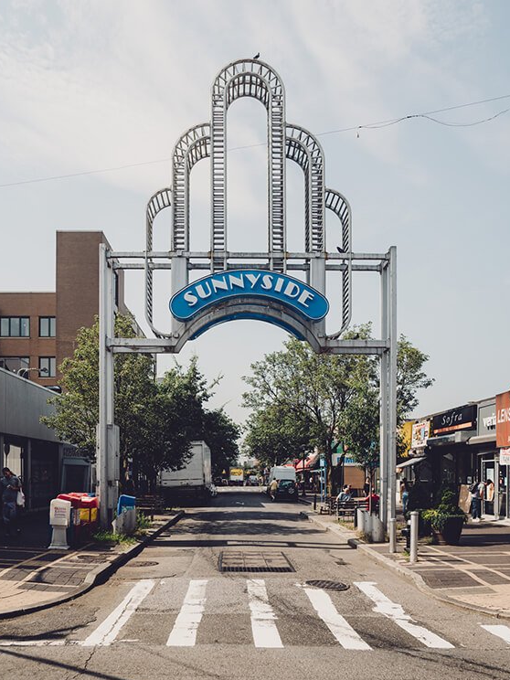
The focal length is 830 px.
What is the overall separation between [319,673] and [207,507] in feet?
113

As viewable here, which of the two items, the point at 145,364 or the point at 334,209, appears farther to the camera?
the point at 145,364

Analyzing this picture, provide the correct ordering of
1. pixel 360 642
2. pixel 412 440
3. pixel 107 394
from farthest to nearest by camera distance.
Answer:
pixel 412 440 → pixel 107 394 → pixel 360 642

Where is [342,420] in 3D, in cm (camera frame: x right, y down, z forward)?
(347, 321, 3292)

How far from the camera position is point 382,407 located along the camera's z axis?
22884mm

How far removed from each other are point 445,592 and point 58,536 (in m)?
9.25

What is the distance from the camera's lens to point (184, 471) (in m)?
44.7

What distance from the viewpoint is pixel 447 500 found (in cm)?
2153

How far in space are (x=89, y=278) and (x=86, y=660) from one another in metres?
54.6

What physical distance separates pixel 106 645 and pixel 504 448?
2158 cm

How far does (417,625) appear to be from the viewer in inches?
439

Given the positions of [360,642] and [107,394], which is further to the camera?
[107,394]

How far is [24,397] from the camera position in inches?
1199

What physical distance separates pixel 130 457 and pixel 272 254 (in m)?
13.6

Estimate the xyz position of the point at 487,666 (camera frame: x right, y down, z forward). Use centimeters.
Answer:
(245, 345, 877)

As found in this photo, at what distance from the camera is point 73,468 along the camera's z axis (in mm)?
40607

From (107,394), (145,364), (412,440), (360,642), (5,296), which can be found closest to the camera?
(360,642)

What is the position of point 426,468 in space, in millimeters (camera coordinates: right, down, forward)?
(9133, 6844, 44239)

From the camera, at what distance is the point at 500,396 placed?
2791cm

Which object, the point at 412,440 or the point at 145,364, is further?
the point at 412,440

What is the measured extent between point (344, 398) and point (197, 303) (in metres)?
21.9

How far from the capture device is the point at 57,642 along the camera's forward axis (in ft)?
32.1

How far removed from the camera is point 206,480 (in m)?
46.7
